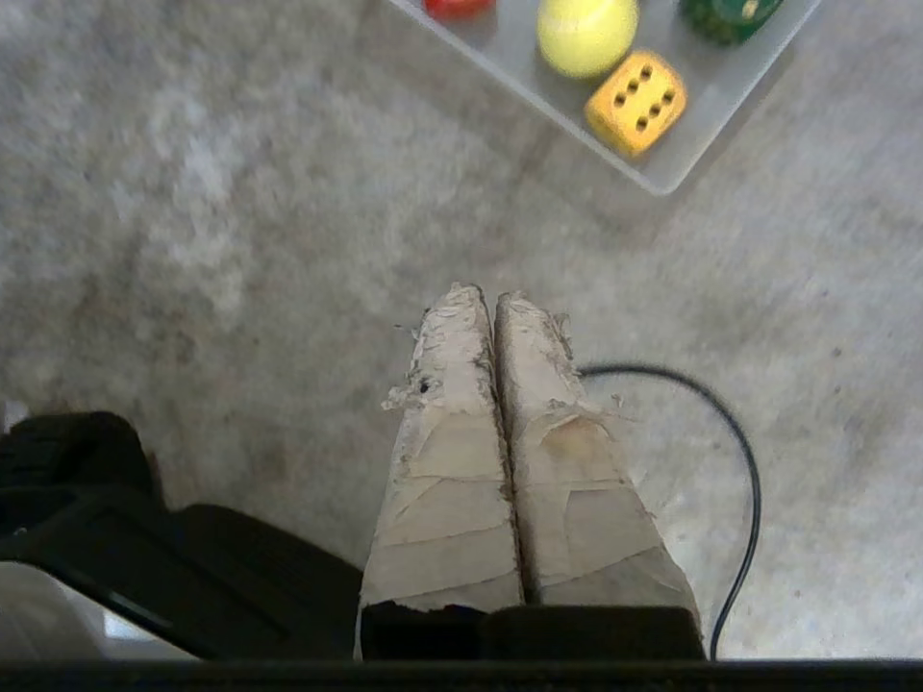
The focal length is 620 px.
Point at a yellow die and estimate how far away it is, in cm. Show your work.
Location: (637, 104)
Endpoints: (609, 77), (664, 132)
Size in pixels = sqrt((664 - 609)^2 + (132 - 77)^2) = 78 px
Actual size ≈ 5.0 cm
Distance = focal length * actual size / size in pixels = 620 * 5.0 / 78 = 39.7 cm
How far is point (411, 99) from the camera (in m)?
0.45
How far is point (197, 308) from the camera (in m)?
0.49
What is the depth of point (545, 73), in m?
0.44
